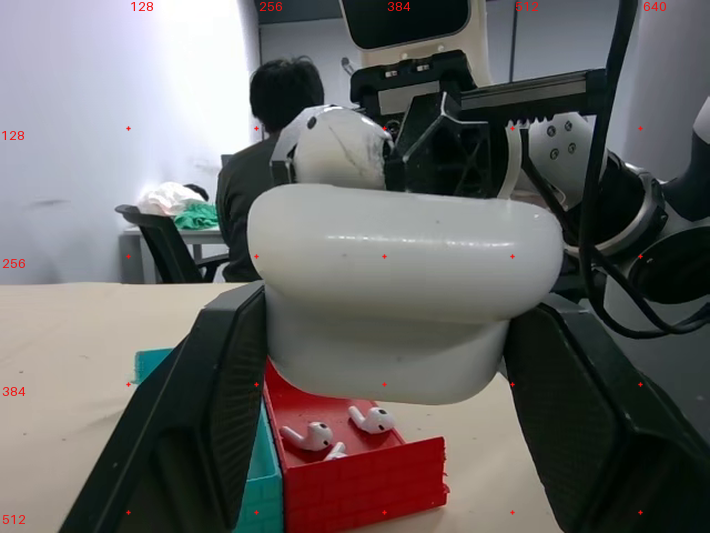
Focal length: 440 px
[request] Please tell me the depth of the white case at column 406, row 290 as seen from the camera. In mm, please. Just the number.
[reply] 72
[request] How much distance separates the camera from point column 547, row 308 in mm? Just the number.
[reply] 78
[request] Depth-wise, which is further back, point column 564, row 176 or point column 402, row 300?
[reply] point column 564, row 176
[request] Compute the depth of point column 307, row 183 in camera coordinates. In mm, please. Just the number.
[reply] 81
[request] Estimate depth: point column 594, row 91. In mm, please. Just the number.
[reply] 114
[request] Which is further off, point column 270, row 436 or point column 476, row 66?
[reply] point column 270, row 436
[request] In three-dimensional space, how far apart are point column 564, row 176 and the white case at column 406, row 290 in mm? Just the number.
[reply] 189
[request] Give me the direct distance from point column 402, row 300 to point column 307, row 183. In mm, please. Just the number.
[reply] 28
